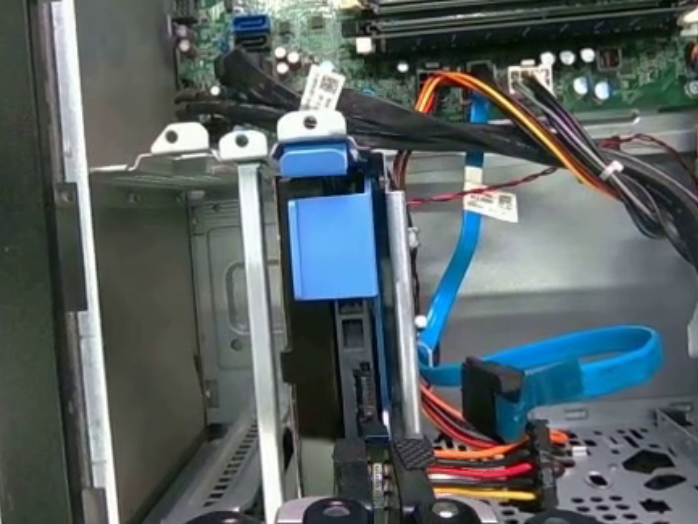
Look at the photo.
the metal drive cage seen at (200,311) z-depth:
32.3 cm
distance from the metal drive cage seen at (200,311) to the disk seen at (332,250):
17.7 cm
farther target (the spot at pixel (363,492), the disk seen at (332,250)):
The disk seen at (332,250)
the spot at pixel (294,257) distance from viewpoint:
16.3 cm
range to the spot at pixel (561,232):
31.7 cm
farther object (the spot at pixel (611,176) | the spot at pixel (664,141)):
The spot at pixel (664,141)
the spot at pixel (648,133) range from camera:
29.9 cm
